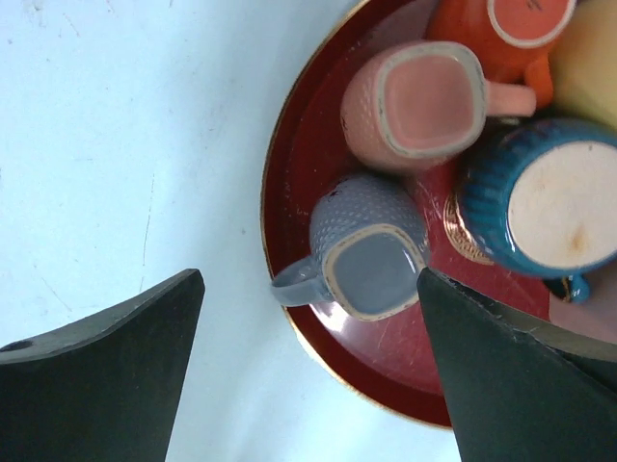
Left/right direction to push the red plate near <382, 356> to the adjacent blue patterned cup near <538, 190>: right.
Sideways direction for the mug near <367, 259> to reach alignment with the gripper, in image terms: left.
the mug is the destination; in depth from the camera, the red plate near <382, 356> goes closer
Vertical direction in the photo, the mug to the red plate near <382, 356>: down.
